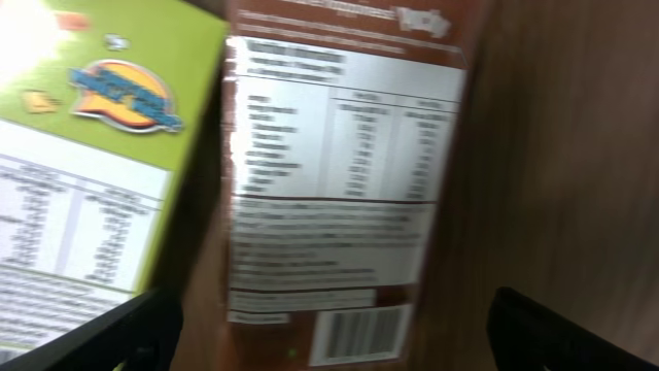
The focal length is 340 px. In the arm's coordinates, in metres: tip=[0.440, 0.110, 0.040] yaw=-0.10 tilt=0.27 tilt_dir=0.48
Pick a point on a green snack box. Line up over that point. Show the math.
Green snack box: pixel (108, 62)
Going straight down, the gripper lands at: (316, 267)
Error right in the picture: about -0.054 m
Error up in the picture: about 0.065 m
Picture right, in the arm's axes = (cos(yaw), sin(yaw)) = (cos(-0.10), sin(-0.10)) = (0.995, -0.100)
Picture up, in the arm's axes = (-sin(yaw), cos(yaw)) = (0.100, 0.995)
Move = error right * picture right + error up * picture up = -0.054 * (0.995, -0.100) + 0.065 * (0.100, 0.995) = (-0.047, 0.070) m
New position = tip + move = (0.440, 0.110) + (-0.047, 0.070) = (0.393, 0.180) m
Length of the move = sqrt((-0.047)^2 + 0.070^2) = 0.084 m
Lined up already (within 0.02 m)? 0.084 >= 0.02, so no
